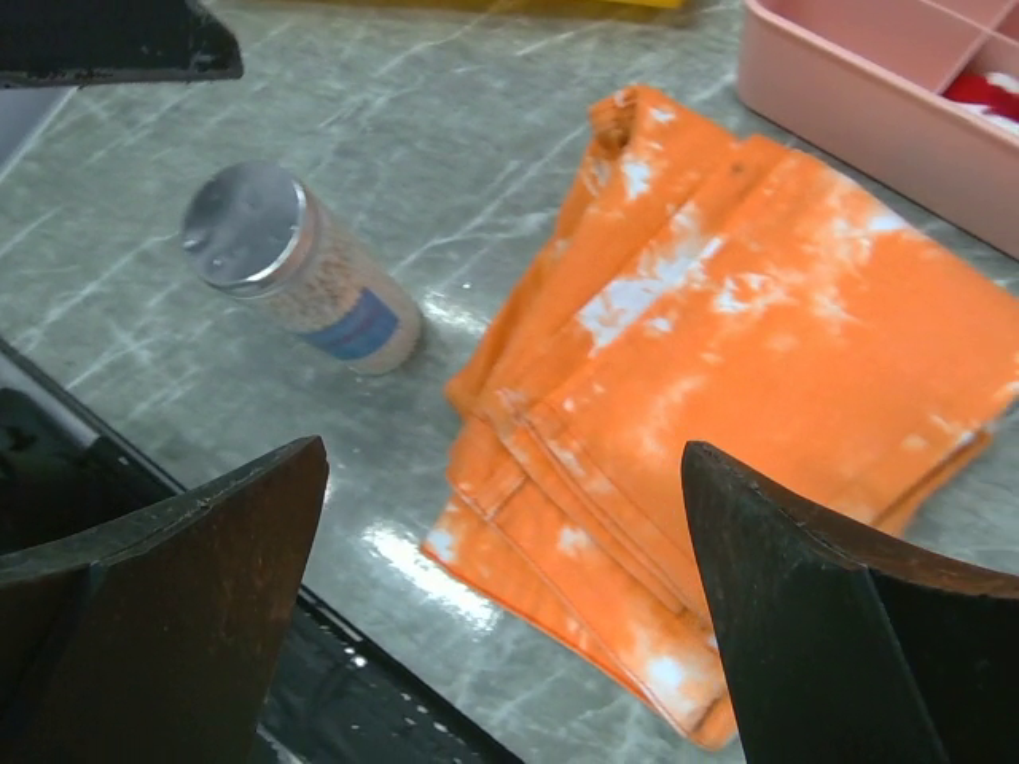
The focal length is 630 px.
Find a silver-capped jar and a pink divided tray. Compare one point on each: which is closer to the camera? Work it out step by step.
Silver-capped jar: at (263, 242), depth ~ 25.0 cm
Pink divided tray: at (851, 75), depth ~ 30.9 cm
Comparison: 25.0 < 30.9
Answer: silver-capped jar
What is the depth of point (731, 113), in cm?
39.6
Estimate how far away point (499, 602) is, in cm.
32.1
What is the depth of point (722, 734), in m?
0.291
